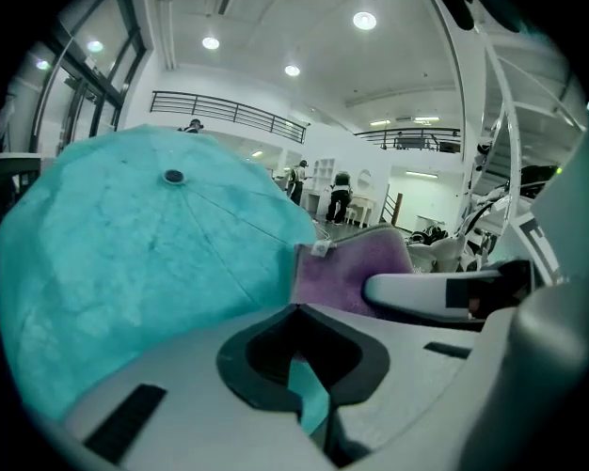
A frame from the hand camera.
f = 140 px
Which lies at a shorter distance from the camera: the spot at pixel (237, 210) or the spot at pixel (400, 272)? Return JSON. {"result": "spot at pixel (400, 272)"}
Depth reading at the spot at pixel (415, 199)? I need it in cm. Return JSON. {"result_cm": 428.0}
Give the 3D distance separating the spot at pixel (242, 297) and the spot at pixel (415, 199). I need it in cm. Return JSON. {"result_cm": 634.2}
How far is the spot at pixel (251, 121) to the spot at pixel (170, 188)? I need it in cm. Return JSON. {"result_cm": 610.6}
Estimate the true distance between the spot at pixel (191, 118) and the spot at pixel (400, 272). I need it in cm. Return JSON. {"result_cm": 599.1}
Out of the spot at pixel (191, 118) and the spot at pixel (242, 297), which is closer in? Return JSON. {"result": "spot at pixel (242, 297)"}
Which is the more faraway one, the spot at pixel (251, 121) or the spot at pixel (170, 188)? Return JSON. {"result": "spot at pixel (251, 121)"}
